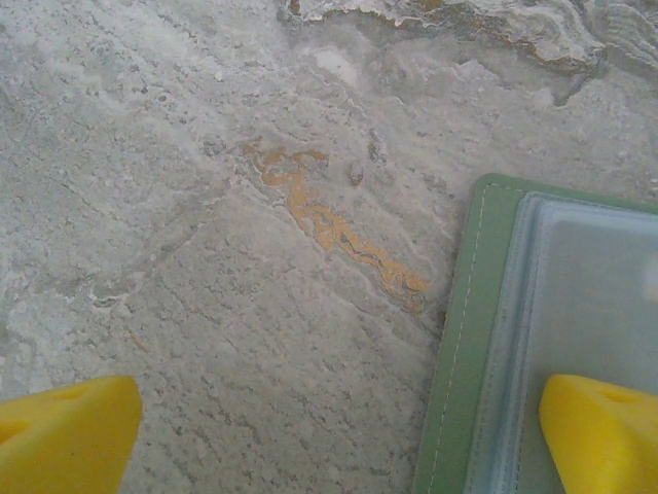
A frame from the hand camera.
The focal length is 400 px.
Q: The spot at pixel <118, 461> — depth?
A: 0.09 m.
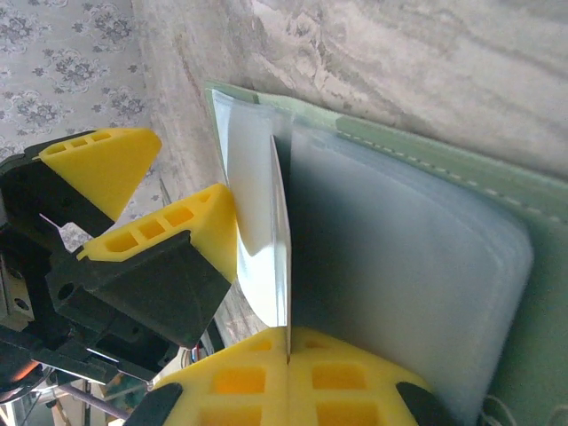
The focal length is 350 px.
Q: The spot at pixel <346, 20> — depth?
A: 0.07 m.
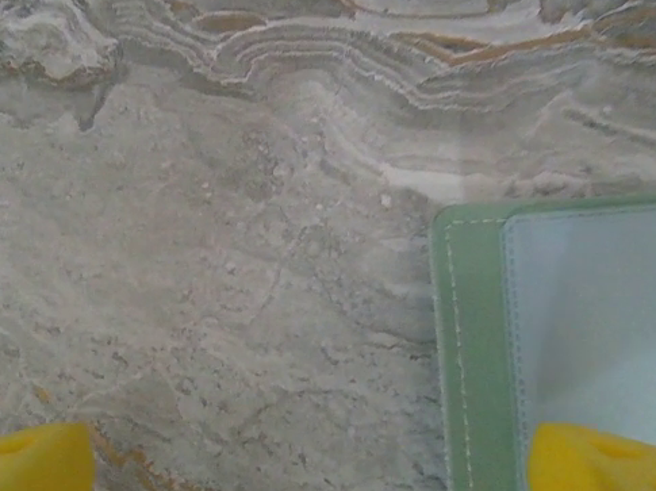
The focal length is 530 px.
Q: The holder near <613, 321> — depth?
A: 0.11 m.
